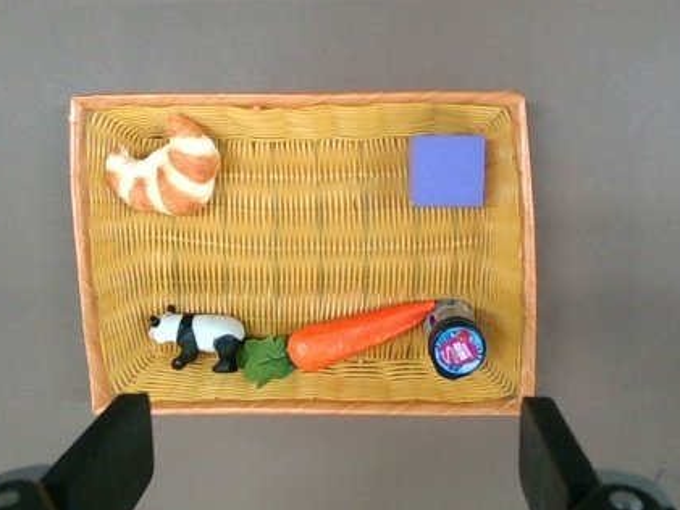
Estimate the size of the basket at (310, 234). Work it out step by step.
Physical span ≈ 39.9 cm
Opposite edges: (76, 253), (533, 253)
Span in pixels = 533 - 76 = 457 px
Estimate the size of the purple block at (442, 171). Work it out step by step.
Physical span ≈ 6.3 cm
Opposite edges: (409, 171), (483, 171)
Span in pixels = 483 - 409 = 74 px
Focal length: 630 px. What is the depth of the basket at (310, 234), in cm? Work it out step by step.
Distance = focal length · physical span / span in pixels = 630 · 39.9 / 457 = 55.0 cm
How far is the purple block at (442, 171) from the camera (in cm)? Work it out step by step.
Distance = focal length · physical span / span in pixels = 630 · 6.3 / 74 = 53.6 cm
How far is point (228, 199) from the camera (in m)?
0.60
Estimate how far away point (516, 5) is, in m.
0.59
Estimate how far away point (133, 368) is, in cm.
58.6
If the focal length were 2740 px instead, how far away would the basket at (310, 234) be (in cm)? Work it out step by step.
Distance = focal length · physical span / span in pixels = 2740 · 39.9 / 457 = 239.2 cm
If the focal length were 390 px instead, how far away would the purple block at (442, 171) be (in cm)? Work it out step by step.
Distance = focal length · physical span / span in pixels = 390 · 6.3 / 74 = 33.2 cm
